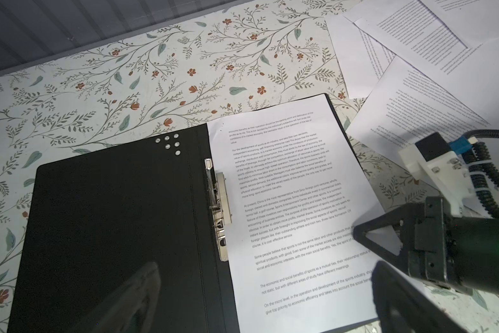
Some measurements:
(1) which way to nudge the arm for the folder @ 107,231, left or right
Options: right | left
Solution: left
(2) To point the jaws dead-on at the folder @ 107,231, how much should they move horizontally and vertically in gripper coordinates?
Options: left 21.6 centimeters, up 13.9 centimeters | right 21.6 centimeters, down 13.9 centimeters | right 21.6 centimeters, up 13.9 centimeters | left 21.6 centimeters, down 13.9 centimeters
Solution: left 21.6 centimeters, down 13.9 centimeters
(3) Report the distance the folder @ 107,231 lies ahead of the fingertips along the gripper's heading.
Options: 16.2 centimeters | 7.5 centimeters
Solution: 16.2 centimeters
